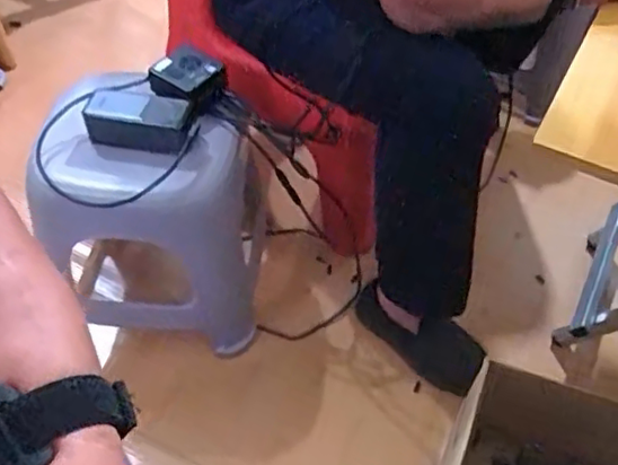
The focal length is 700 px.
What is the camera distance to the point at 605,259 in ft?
4.000

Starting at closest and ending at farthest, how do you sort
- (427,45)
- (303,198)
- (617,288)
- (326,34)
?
(427,45) < (326,34) < (303,198) < (617,288)

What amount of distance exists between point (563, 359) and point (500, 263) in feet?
0.608

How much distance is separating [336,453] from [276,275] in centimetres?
34.3

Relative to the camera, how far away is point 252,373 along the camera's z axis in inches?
40.23

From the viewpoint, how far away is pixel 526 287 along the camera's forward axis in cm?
115.0

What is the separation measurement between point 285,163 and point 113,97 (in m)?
0.257

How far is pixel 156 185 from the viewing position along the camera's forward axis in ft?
3.055

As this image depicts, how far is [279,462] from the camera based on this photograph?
95.7cm

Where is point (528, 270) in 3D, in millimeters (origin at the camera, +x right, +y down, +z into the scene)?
(362, 62, 1149)

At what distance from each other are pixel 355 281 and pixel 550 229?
422mm

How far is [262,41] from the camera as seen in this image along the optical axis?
105.1cm

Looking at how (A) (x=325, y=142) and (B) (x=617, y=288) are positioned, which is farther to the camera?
(B) (x=617, y=288)

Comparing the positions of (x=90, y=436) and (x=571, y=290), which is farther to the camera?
(x=571, y=290)

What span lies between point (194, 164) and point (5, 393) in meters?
0.679

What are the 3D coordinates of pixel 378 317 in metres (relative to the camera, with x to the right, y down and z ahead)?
(0.107, 0.131, 1.081)

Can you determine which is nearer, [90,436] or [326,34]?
[90,436]

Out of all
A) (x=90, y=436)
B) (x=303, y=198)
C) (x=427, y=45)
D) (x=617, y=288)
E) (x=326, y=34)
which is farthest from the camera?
(x=617, y=288)

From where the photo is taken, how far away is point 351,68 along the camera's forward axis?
3.129 ft

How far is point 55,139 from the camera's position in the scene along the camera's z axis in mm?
965

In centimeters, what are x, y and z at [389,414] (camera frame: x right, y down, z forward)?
(11.0, 24.7, 95.0)

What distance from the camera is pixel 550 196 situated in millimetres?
1299

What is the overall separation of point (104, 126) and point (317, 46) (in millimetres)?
311
